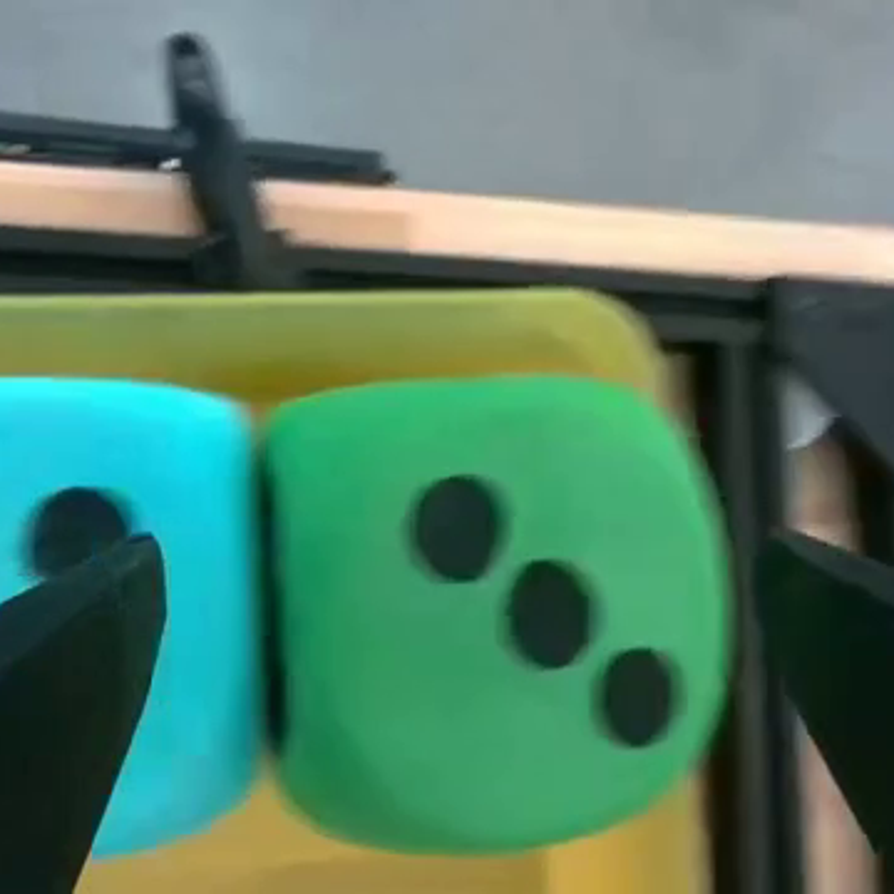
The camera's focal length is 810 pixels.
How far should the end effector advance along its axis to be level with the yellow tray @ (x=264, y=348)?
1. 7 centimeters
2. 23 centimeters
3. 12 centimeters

1

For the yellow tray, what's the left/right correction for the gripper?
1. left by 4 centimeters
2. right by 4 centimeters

1

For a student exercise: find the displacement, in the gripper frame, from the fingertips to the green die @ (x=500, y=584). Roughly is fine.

right by 1 centimeter, down by 1 centimeter, forward by 2 centimeters

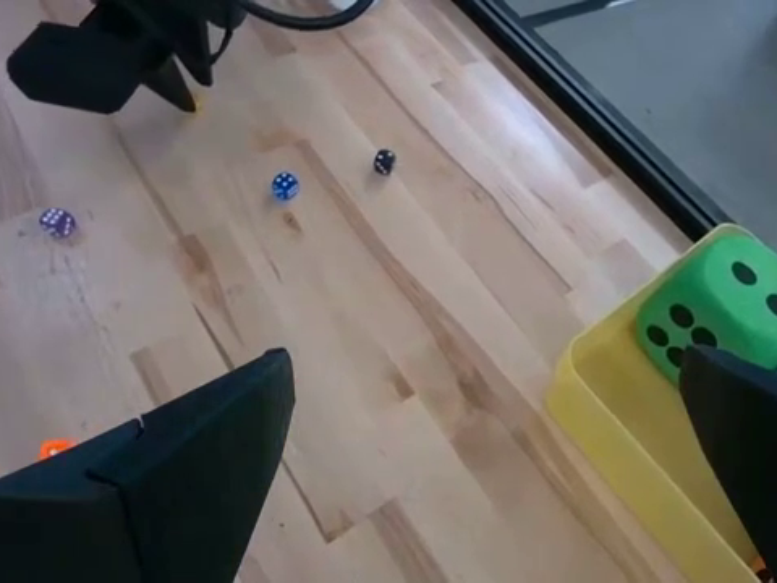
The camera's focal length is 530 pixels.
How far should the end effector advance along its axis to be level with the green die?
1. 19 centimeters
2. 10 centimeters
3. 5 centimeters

1

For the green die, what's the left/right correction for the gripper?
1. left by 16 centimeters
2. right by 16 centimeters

2

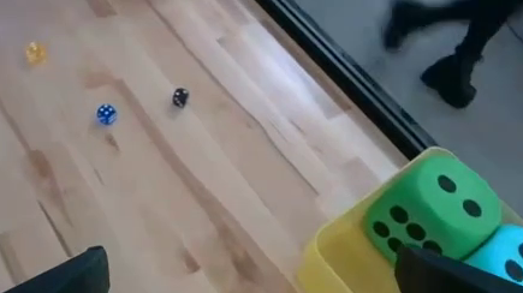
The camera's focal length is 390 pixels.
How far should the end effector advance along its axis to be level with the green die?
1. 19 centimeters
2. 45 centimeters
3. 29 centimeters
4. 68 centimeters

1

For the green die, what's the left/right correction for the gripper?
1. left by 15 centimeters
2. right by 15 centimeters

2

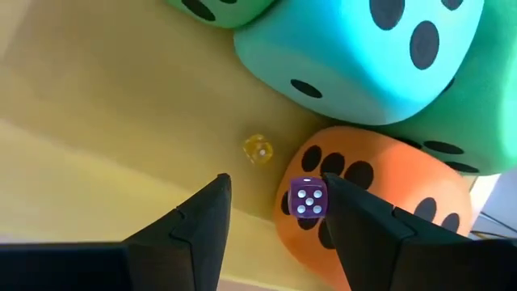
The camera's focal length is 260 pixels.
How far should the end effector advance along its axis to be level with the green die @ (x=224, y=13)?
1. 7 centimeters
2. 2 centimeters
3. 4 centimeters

2

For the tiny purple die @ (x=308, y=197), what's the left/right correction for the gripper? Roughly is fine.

right by 1 centimeter

